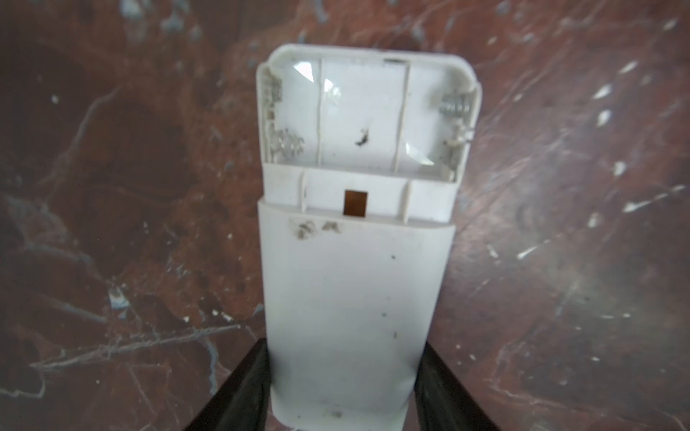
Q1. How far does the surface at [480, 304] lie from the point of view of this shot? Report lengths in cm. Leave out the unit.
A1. 8.6

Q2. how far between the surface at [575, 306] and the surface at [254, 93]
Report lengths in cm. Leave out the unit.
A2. 12.2

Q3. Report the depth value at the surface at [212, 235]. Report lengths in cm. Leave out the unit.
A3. 9.1

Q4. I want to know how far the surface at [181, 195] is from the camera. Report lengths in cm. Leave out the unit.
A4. 8.7

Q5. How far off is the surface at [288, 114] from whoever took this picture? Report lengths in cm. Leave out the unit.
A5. 6.3

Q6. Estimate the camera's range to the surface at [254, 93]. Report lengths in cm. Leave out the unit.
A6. 7.2

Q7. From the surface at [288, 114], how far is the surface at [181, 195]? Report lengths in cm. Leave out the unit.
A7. 5.3

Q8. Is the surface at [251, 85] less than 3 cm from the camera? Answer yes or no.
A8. no

